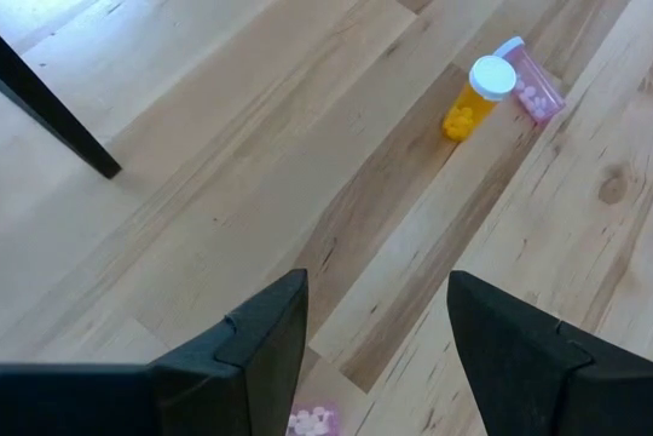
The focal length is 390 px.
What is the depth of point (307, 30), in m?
0.298
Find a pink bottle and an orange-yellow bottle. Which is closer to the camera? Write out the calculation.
Pink bottle: pixel (542, 101), depth ≈ 29.4 cm
Orange-yellow bottle: pixel (490, 84), depth ≈ 22.8 cm
Depths: 22.8 < 29.4
Closer to the camera: orange-yellow bottle
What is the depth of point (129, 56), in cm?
27.2
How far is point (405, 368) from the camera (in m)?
0.235
